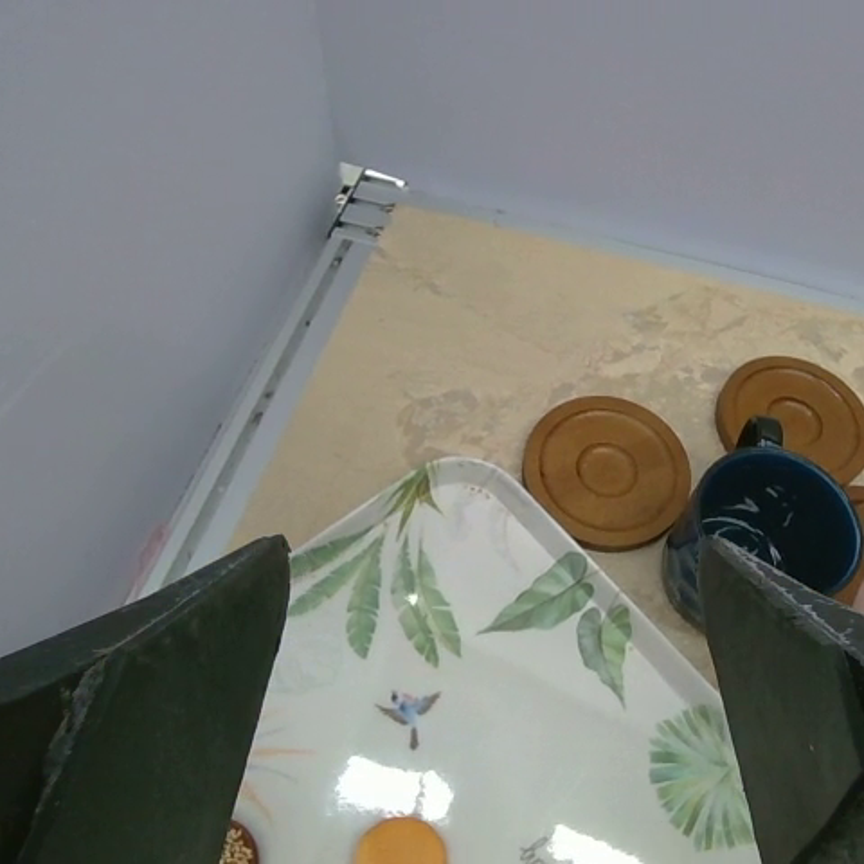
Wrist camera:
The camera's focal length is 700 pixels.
<question>With the camera held level facing south, which way from centre lies the navy cup, west or east?</question>
<answer>West</answer>
<question>The navy cup would linger in the frame longest under a pan in which direction, right or left?</question>
<answer>Right</answer>
<question>A scan reads the image's pixels row by row starting from the top. Which does it reach first, the navy cup or the orange round biscuit?</question>
<answer>The navy cup</answer>
